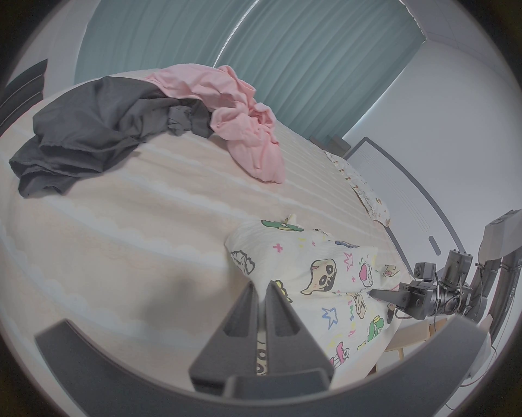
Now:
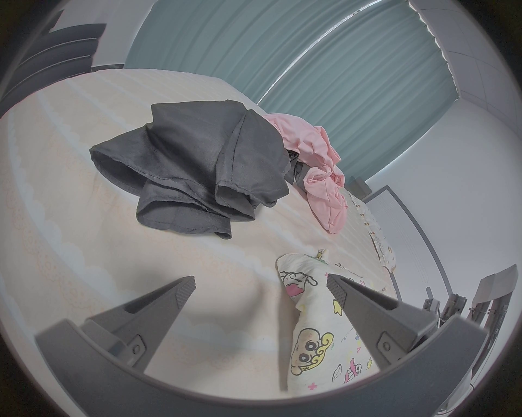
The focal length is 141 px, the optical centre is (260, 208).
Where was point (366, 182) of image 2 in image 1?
[343, 138]
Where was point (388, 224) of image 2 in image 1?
[373, 176]
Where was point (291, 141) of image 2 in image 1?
[178, 88]
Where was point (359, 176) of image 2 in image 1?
[335, 133]
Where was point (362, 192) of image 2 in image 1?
[341, 149]
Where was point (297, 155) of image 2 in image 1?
[198, 102]
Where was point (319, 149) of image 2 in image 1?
[225, 87]
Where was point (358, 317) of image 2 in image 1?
on the gripper
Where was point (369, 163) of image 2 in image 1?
[342, 117]
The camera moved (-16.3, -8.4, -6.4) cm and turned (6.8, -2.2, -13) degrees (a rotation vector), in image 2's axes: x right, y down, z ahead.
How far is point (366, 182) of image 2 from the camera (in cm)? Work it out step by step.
Match in image 1: (343, 138)
Lens distortion: too large to triangulate
Estimated depth: about 160.6 cm
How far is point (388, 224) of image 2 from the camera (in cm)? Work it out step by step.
Match in image 1: (373, 176)
Lens distortion: too large to triangulate
Estimated depth: about 113.2 cm
